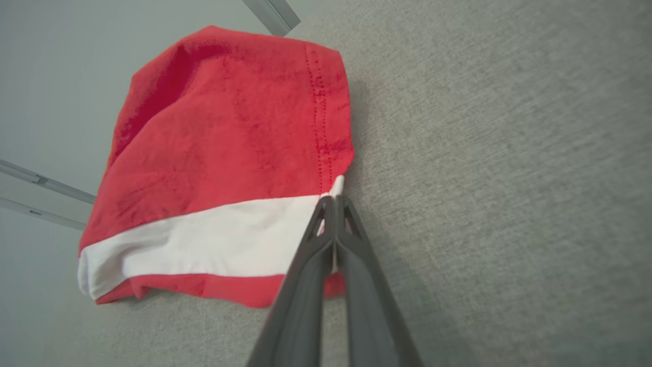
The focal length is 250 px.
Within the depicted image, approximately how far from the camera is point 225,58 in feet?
0.469

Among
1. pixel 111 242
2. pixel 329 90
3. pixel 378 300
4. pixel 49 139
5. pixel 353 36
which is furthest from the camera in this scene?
pixel 49 139

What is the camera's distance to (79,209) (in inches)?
37.02

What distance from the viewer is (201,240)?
0.146 metres

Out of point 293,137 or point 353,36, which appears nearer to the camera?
point 293,137

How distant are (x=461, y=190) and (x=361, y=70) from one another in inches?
4.07

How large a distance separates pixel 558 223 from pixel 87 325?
39.5 centimetres

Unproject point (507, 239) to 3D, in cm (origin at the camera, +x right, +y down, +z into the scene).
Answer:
(5.8, 1.8, 7.9)

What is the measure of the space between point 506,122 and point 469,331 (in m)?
0.074

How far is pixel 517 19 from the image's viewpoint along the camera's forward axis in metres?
0.109

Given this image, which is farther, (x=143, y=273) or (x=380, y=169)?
(x=143, y=273)

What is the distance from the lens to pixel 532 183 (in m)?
0.080

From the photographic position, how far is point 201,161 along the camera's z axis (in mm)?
148

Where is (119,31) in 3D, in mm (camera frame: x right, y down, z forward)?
(-465, -342, 546)

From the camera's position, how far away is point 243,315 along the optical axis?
12.8 centimetres

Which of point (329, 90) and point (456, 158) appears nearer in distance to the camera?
point (456, 158)

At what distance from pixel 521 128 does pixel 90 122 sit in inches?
39.75

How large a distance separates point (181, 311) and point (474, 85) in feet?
0.681

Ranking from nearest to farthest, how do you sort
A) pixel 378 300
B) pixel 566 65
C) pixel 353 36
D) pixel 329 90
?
pixel 378 300, pixel 566 65, pixel 329 90, pixel 353 36

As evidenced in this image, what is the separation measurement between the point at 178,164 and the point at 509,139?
0.167 metres

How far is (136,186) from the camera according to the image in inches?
6.03

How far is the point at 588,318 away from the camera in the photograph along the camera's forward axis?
0.202 ft

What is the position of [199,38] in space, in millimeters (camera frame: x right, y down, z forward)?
(-72, -83, 142)
